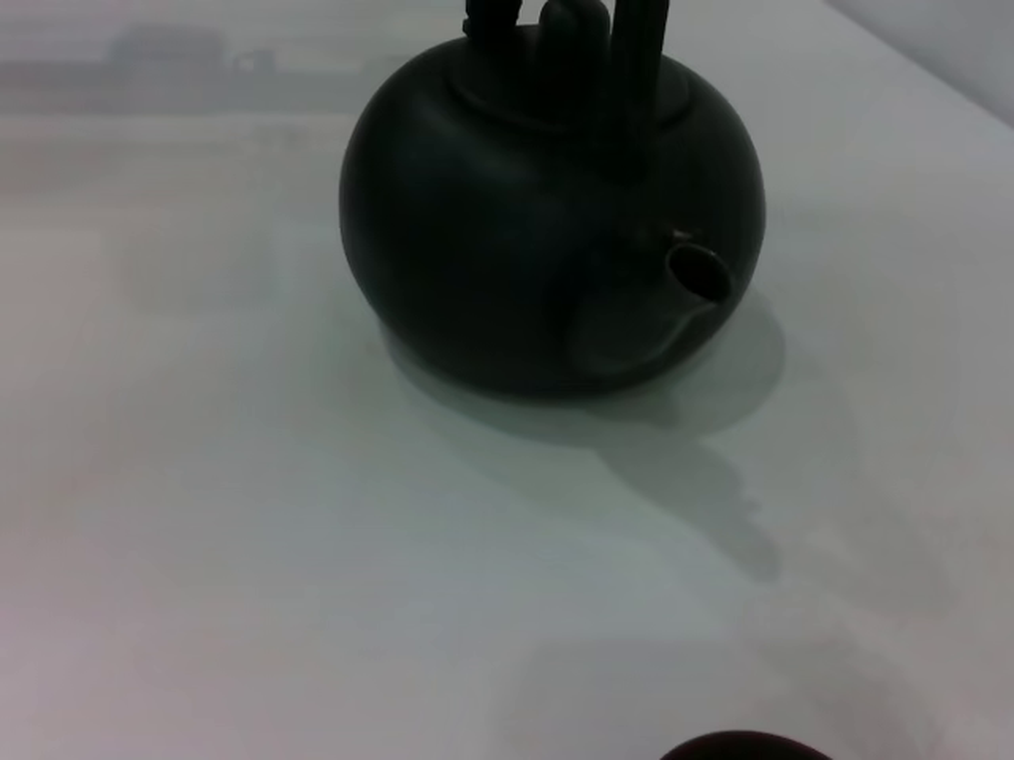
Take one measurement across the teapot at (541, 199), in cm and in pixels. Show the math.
Real size ≈ 12.7 cm
Opposite edges: (339, 199), (764, 199)
Apparent size = 764 − 339 = 425 px
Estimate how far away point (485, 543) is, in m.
0.259
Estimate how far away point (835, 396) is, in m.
0.318
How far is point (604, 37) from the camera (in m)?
0.253
